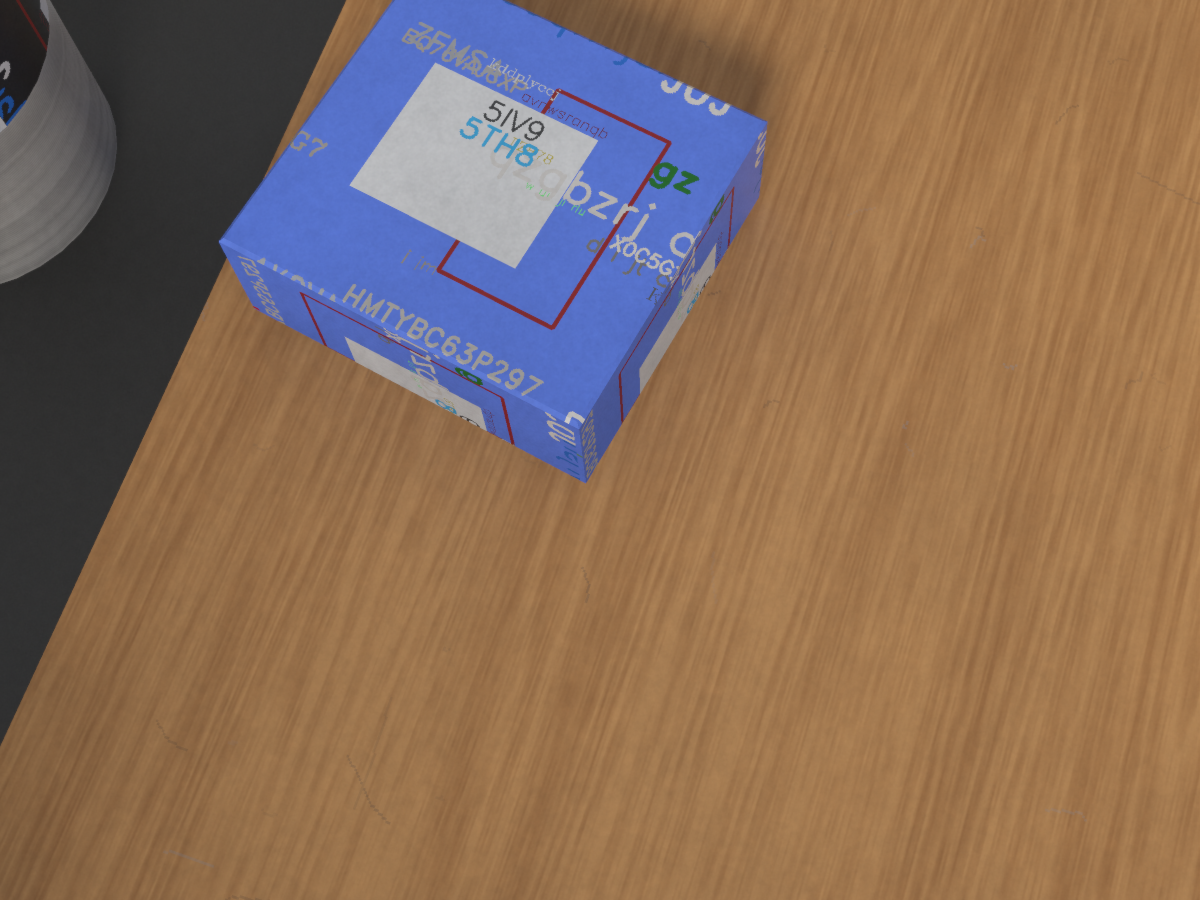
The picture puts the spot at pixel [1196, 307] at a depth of 12 in.
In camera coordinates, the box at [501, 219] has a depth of 12 in.
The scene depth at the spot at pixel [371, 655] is 12 in.
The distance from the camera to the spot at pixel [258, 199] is 12 in.
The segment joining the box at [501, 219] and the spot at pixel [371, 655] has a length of 3 in.
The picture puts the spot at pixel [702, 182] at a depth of 12 in.
